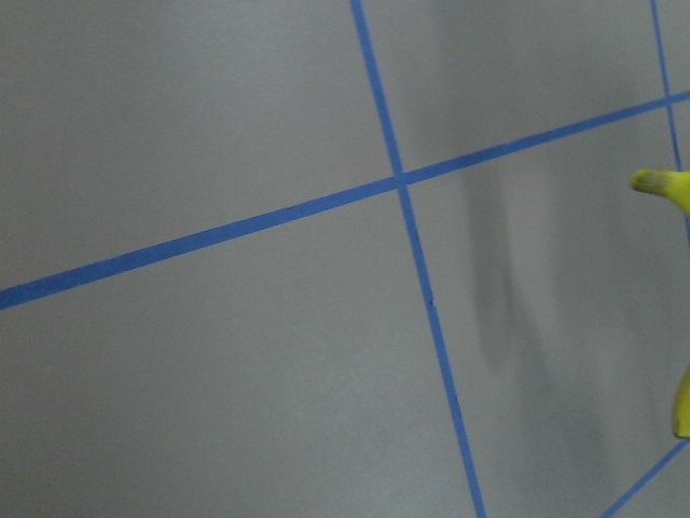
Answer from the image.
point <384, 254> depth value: 38.2 centimeters
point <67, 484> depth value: 28.7 centimeters
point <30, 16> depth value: 27.2 centimeters
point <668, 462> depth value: 56.7 centimeters
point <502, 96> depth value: 43.3 centimeters
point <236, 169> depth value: 32.8 centimeters
